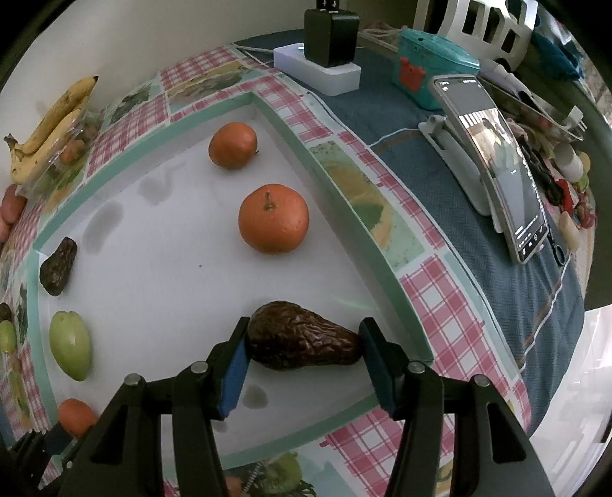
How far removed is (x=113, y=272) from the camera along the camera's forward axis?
5.44 inches

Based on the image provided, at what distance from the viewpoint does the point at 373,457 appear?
101 mm

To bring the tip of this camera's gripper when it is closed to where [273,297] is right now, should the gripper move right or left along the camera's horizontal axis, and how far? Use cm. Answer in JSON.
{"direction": "left", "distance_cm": 1.9}

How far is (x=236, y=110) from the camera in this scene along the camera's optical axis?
16.7 cm

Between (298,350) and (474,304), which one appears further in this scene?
(474,304)

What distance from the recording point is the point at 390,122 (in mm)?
186

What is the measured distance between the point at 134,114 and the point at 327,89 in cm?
26.3

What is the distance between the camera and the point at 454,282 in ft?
0.44

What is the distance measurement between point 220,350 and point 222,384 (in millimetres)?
21

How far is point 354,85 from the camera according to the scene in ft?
0.66

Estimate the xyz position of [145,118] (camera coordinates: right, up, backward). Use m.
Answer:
(-0.194, 0.175, -0.195)

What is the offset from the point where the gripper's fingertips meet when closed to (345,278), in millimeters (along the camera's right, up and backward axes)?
(22, 27, -6)

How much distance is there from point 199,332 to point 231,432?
2.54 inches

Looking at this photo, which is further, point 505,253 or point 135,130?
point 135,130

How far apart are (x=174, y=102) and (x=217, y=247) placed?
216mm

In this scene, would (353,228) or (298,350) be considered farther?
(353,228)

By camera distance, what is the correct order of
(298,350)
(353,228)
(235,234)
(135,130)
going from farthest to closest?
(135,130) > (235,234) > (353,228) > (298,350)

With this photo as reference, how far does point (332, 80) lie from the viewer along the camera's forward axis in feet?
0.61

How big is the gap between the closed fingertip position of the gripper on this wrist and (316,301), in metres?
0.02

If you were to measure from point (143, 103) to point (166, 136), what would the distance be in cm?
19.0

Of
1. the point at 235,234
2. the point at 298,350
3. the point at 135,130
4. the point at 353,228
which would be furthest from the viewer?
the point at 135,130

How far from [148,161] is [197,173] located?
0.189 ft

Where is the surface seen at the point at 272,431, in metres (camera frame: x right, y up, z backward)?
(-0.019, -0.097, -0.108)

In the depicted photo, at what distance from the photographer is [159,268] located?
0.14m

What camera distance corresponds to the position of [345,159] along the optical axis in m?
0.17

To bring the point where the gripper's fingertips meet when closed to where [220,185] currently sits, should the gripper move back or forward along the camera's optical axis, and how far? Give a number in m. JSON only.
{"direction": "forward", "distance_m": 0.030}

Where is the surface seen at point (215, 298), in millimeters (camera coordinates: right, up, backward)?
(-54, -21, -133)
